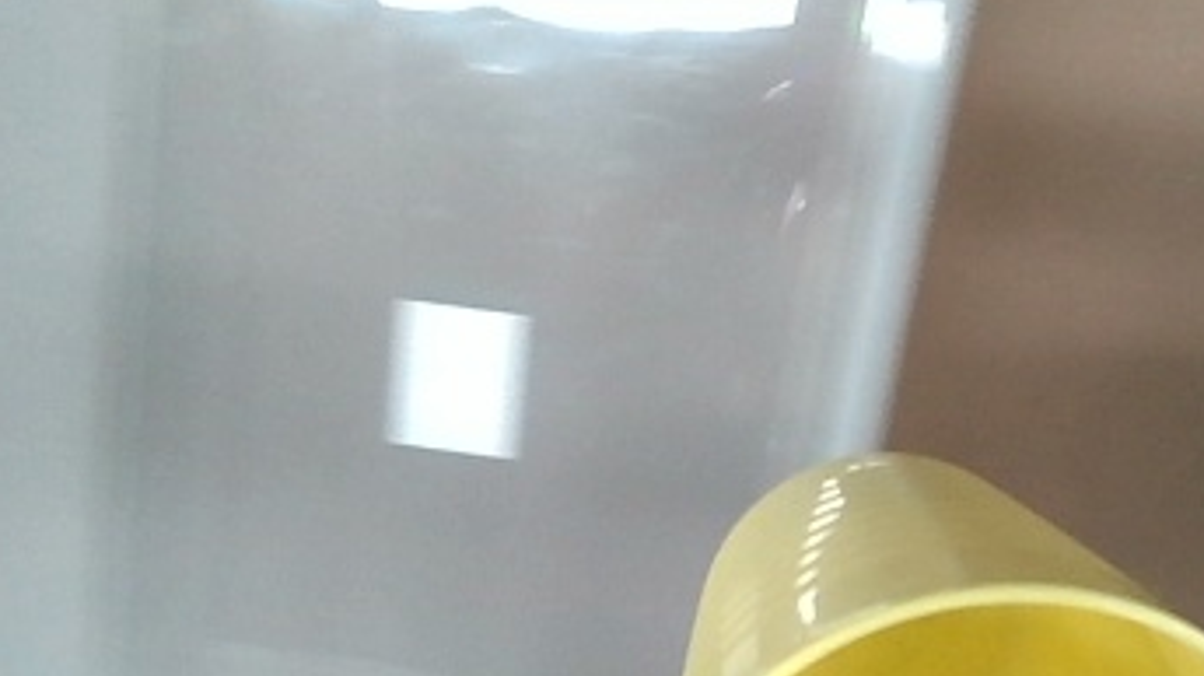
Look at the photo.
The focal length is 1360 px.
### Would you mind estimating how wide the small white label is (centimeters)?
4.1 centimeters.

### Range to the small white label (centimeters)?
41.8 centimeters.

